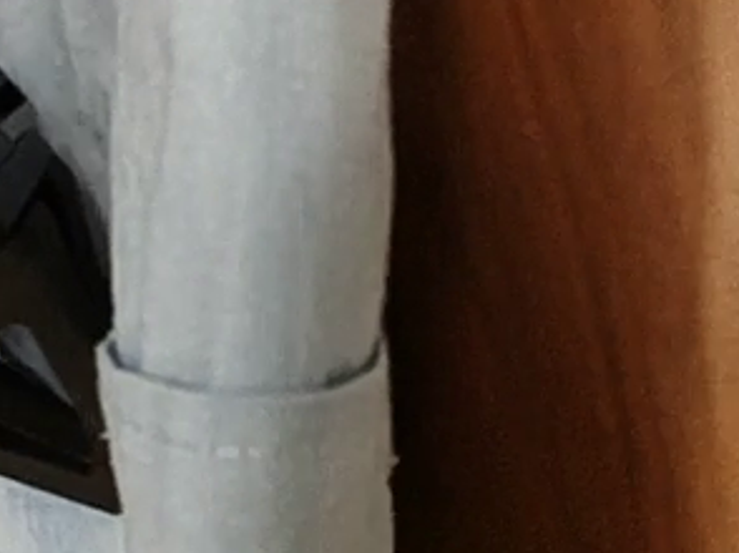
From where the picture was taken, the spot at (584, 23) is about 17 cm away.
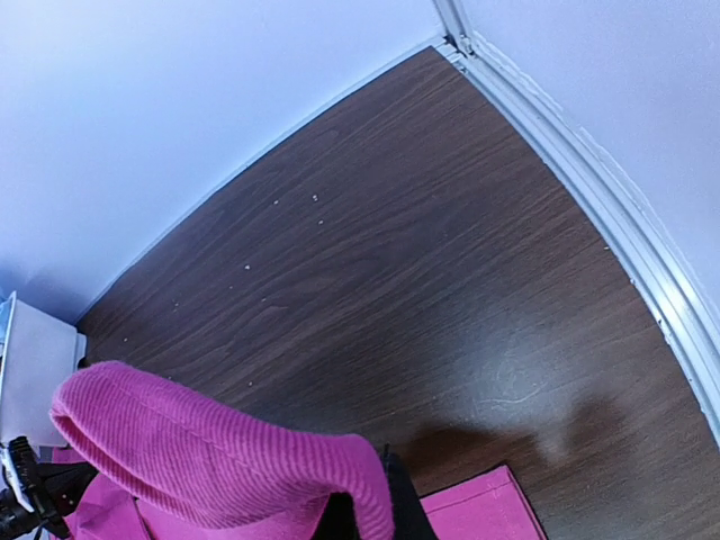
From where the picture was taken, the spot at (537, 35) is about 28 cm away.
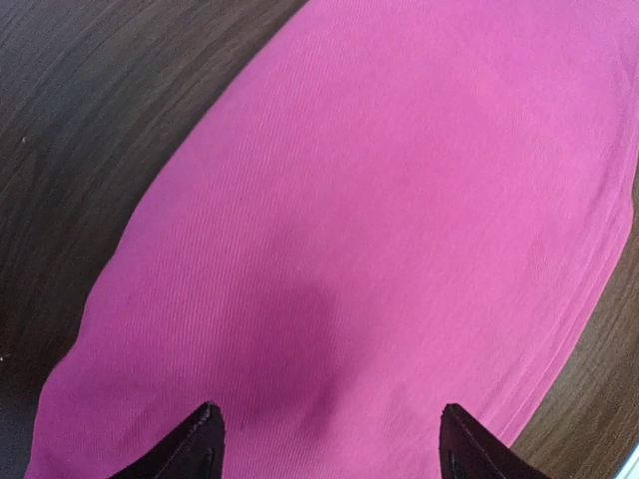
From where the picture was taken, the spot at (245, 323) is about 14 cm away.
